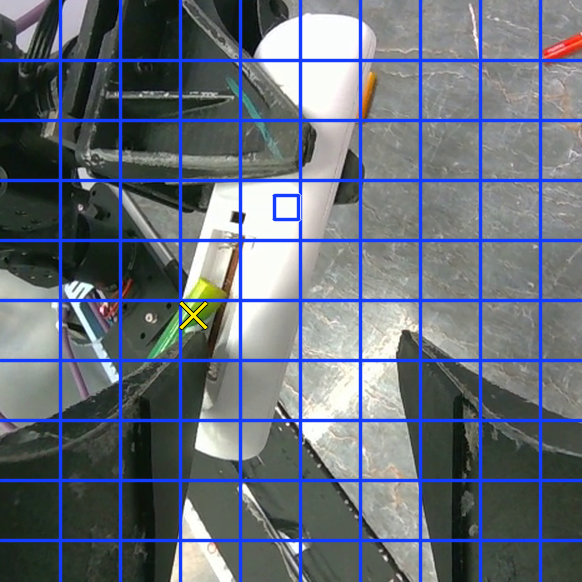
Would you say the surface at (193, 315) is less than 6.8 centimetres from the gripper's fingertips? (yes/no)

Yes.

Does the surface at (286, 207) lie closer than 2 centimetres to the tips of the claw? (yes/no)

No.

